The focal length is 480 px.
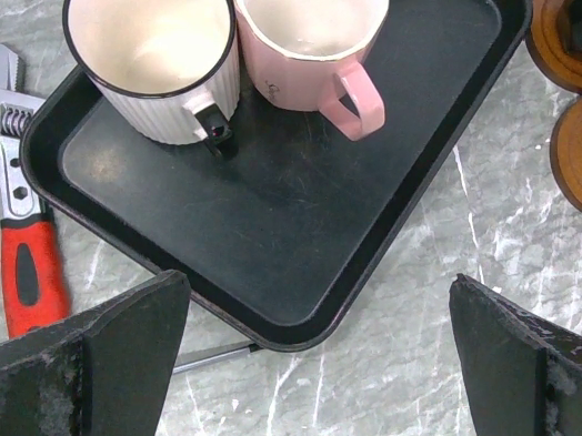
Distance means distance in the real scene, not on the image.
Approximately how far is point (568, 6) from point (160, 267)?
35.2 cm

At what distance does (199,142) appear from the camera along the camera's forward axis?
352 millimetres

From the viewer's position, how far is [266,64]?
0.887 ft

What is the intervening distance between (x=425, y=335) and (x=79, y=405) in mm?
291

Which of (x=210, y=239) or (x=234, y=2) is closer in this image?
(x=234, y=2)

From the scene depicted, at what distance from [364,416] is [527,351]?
0.272 metres

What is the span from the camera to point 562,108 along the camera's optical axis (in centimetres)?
37.3

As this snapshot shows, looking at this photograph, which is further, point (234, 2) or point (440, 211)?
point (440, 211)

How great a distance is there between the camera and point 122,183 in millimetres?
346

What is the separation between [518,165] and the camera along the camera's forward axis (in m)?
0.364

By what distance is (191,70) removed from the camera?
13.79 inches

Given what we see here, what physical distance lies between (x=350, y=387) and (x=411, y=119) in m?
0.205

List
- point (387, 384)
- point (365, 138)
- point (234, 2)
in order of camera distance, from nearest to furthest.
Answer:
point (234, 2) < point (387, 384) < point (365, 138)

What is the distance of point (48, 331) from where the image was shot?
3.91 inches

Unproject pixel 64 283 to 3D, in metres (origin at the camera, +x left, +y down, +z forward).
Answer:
(0.151, 0.044, 0.336)

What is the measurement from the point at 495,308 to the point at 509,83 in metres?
0.326

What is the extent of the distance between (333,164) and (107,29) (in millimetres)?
169

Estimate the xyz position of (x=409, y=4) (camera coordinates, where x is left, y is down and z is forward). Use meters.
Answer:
(-0.096, -0.171, 0.379)

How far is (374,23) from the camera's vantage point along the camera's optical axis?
0.254m

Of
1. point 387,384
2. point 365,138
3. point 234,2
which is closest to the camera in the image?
point 234,2

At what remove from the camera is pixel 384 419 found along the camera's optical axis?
0.332m

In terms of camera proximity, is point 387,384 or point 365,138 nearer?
point 387,384

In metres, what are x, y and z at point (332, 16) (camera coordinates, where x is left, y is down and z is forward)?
(-0.025, -0.119, 0.283)
